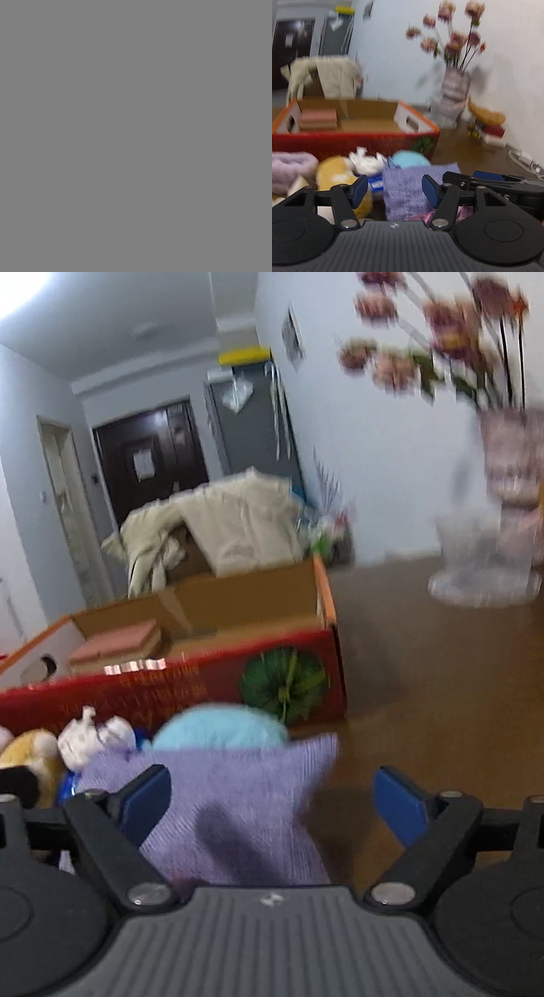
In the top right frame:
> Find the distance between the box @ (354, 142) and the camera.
Approximately 246 millimetres.
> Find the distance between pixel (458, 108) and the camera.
Approximately 589 millimetres.
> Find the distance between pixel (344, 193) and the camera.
Approximately 93 millimetres.
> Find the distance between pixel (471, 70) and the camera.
Approximately 712 millimetres.
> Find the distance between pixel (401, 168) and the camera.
Approximately 231 millimetres.
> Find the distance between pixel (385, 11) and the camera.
Approximately 1344 millimetres.
